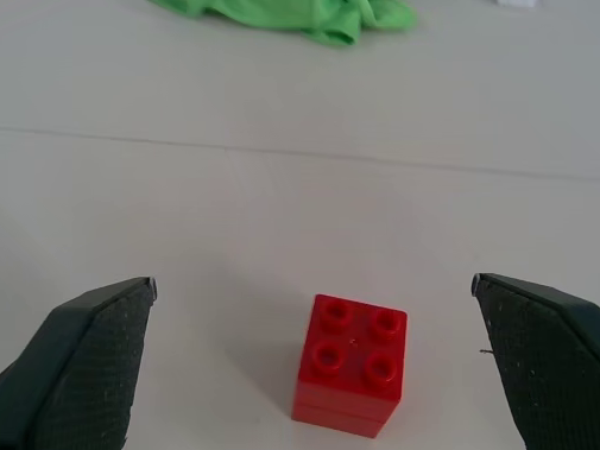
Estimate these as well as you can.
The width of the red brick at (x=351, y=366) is 0.03 m.
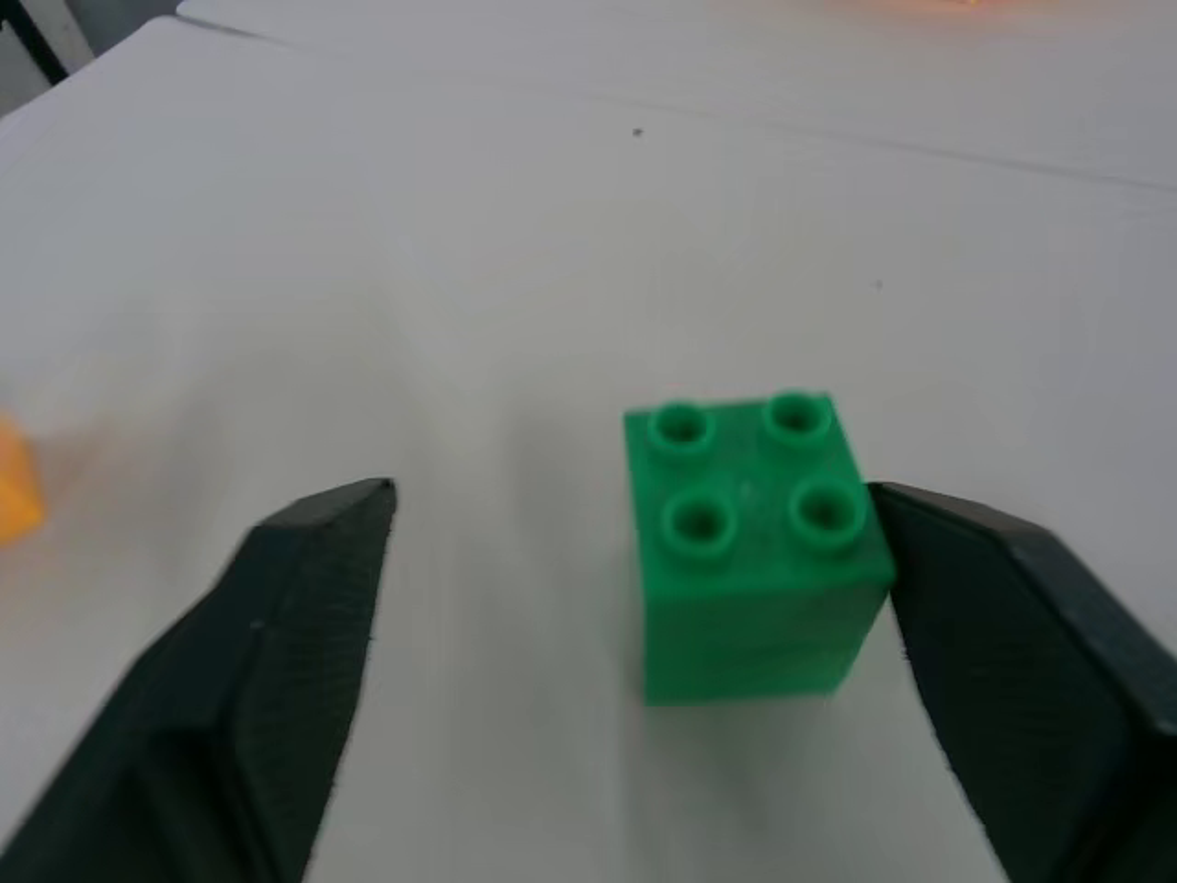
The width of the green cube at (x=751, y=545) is 0.03 m.
